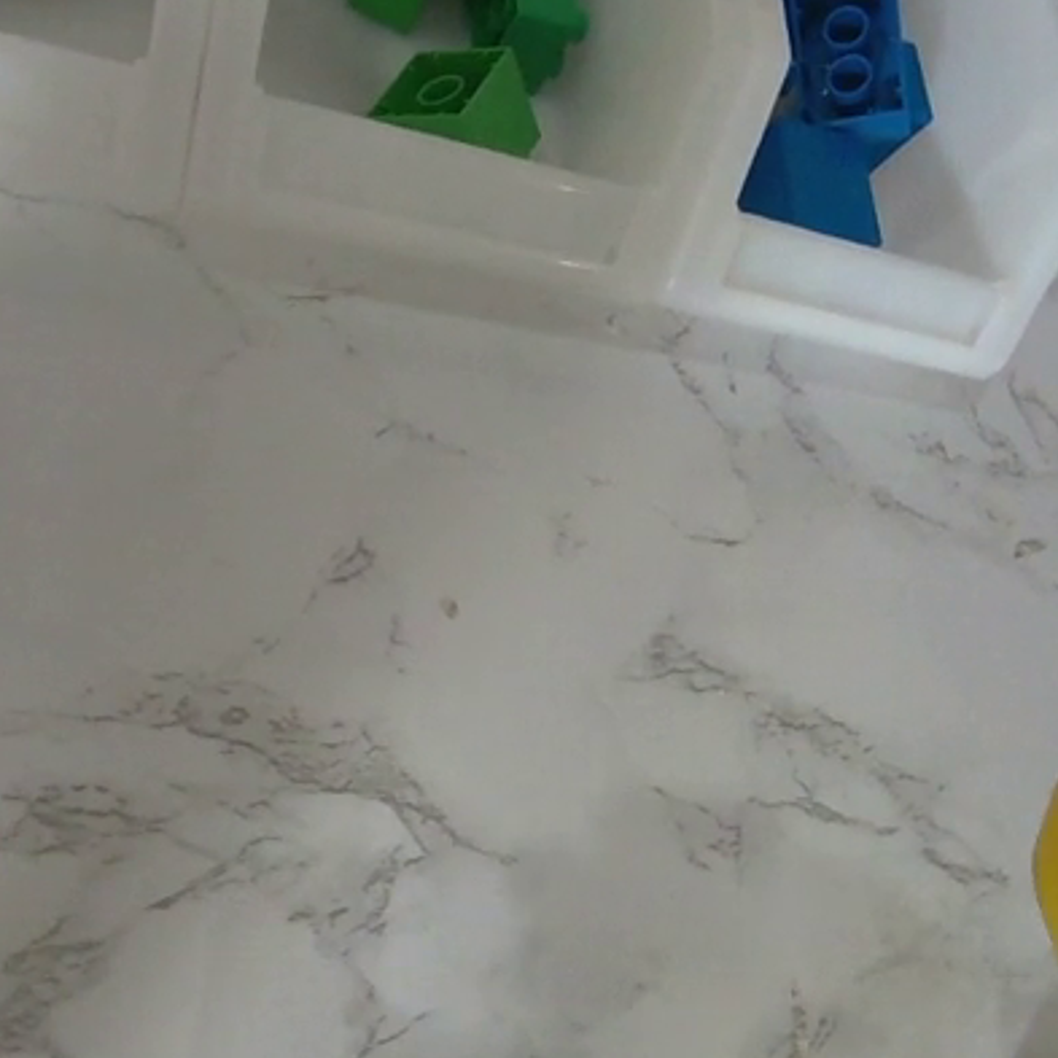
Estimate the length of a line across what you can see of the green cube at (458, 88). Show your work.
Real span ≈ 3.7 cm
Opposite edges: (401, 74), (532, 107)
Span in pixels = sqrt((532 - 401)^2 + (107 - 74)^2) = 135 px
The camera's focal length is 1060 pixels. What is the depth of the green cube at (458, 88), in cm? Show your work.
Distance = focal length * real span / span in pixels = 1060 * 3.7 / 135 = 29.1 cm
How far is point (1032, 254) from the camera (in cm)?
30.3
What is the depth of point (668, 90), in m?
0.262
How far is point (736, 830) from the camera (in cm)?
26.7
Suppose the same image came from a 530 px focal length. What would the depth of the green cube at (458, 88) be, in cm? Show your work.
Distance = focal length * real span / span in pixels = 530 * 3.7 / 135 = 14.5 cm
